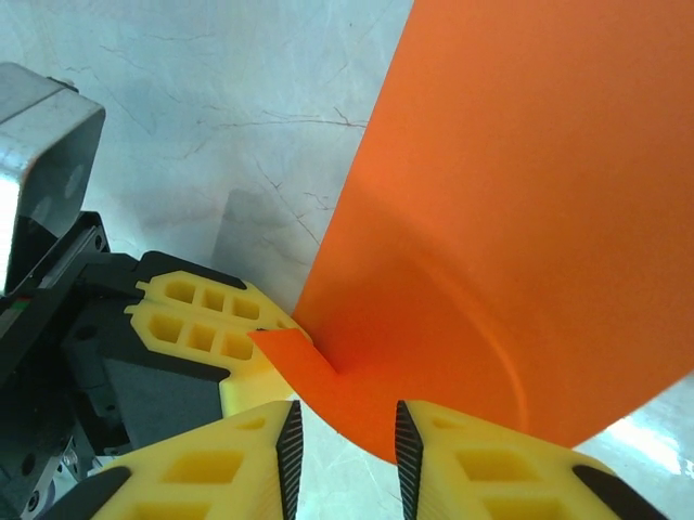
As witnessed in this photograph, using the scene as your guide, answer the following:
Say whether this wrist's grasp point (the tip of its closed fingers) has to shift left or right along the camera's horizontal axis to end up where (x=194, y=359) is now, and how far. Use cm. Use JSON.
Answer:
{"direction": "left", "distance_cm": 4.7}

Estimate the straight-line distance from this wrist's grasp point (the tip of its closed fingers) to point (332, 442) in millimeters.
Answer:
92

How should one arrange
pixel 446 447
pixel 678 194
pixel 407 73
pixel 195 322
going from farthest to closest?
1. pixel 195 322
2. pixel 407 73
3. pixel 678 194
4. pixel 446 447

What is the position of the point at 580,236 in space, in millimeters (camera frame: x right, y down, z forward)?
(58, -6, 103)

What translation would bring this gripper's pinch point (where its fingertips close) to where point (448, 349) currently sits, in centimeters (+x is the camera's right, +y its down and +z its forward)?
(3.1, -0.8, 3.7)

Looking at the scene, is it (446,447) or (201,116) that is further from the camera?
(201,116)

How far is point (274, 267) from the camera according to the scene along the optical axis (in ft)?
0.559

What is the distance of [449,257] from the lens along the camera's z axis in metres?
0.123

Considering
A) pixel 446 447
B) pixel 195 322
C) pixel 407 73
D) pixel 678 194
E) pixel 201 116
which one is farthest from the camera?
pixel 201 116

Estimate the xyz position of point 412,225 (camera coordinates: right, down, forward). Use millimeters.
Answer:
(21, -11, 128)

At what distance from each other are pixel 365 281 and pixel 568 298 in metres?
0.062

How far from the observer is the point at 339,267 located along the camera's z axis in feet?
0.492

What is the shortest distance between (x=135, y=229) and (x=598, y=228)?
216mm

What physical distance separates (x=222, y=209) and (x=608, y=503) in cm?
16.2

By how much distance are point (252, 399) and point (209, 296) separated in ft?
0.139

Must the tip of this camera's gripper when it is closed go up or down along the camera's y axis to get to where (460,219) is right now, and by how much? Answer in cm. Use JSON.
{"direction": "up", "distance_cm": 4.7}

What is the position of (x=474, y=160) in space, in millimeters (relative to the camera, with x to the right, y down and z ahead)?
(35, -27, 113)

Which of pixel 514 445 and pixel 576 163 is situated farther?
pixel 576 163

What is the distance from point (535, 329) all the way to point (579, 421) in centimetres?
2.7

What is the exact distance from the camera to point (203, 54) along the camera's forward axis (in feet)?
0.545

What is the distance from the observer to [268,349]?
14.3cm

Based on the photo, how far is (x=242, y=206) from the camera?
0.174 m

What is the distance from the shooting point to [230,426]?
3.00 inches

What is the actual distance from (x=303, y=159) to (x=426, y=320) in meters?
0.069

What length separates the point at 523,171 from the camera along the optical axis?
0.107 metres

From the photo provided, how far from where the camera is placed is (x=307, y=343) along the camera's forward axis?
159 millimetres

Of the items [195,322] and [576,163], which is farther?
[195,322]
